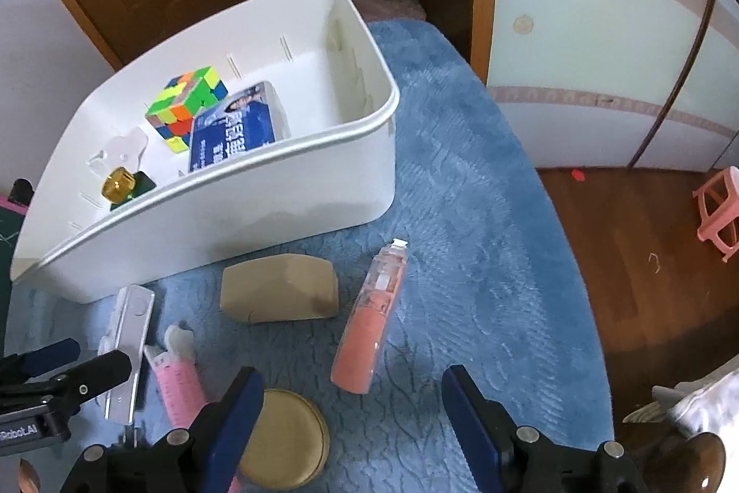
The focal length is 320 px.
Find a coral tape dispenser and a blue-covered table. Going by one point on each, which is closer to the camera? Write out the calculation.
Coral tape dispenser: pixel (370, 321), depth ≈ 12.2 cm
Blue-covered table: pixel (479, 243), depth ≈ 17.1 cm
Compare the depths: 12.2 < 17.1
Answer: coral tape dispenser
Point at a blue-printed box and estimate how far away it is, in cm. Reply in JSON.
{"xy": [236, 127], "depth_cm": 15.1}
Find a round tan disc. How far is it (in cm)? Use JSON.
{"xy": [285, 445], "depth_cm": 13.9}
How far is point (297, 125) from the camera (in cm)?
23.1
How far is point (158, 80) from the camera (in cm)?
24.4
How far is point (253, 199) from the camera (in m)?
0.14
